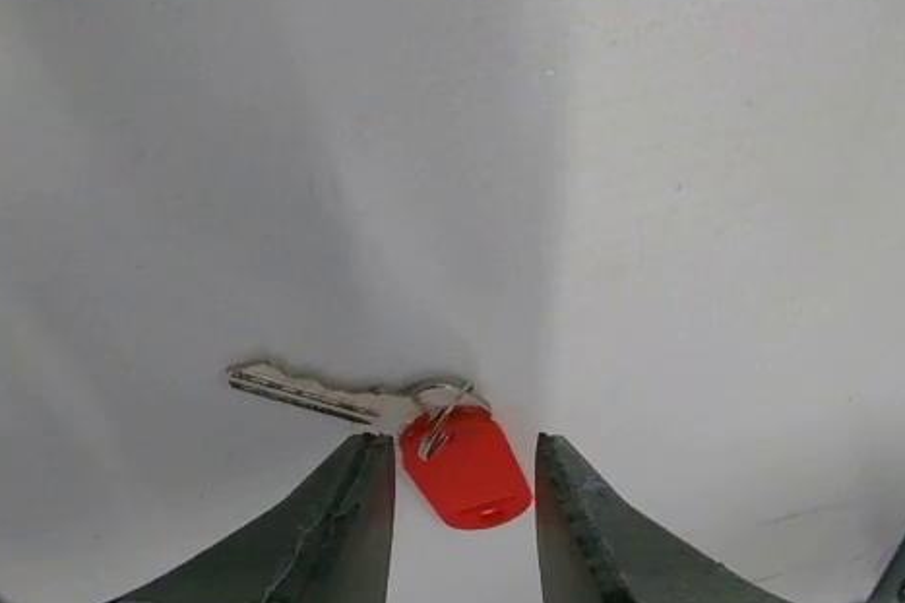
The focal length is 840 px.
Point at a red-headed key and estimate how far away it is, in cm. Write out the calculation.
Position in the image: (469, 477)
Endpoints: (421, 490), (511, 445)
Span in the image = √((511 - 421)² + (490 - 445)²) = 101 px
Real span ≈ 2.2 cm
Depth = focal length × real span / span in the image = 840 × 2.2 / 101 = 18.3 cm
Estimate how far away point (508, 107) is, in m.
0.123
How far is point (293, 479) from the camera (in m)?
0.181
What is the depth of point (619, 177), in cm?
13.8
